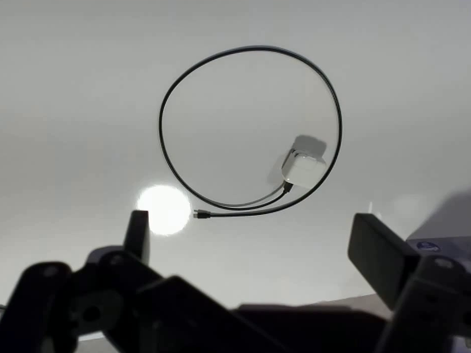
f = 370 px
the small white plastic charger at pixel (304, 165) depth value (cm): 50.5
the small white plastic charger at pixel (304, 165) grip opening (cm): 5.4
